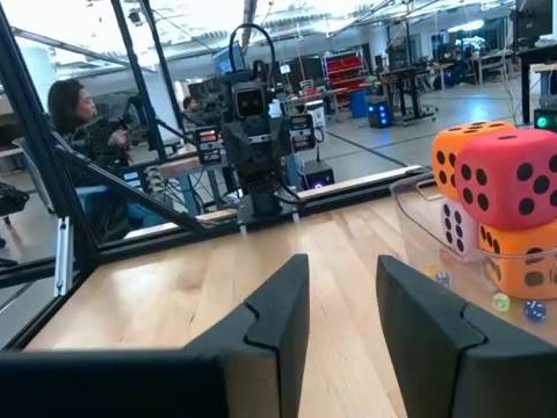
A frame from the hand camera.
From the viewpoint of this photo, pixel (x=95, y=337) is 511 millimetres away.
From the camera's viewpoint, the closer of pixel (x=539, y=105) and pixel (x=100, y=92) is pixel (x=539, y=105).
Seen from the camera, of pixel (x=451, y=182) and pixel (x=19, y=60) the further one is pixel (x=19, y=60).
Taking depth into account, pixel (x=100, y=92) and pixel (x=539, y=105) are 4596 millimetres apart.
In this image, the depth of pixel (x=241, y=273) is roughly 588 millimetres.
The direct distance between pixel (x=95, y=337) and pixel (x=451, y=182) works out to 495 millimetres.
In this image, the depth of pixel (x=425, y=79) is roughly 5501 millimetres.
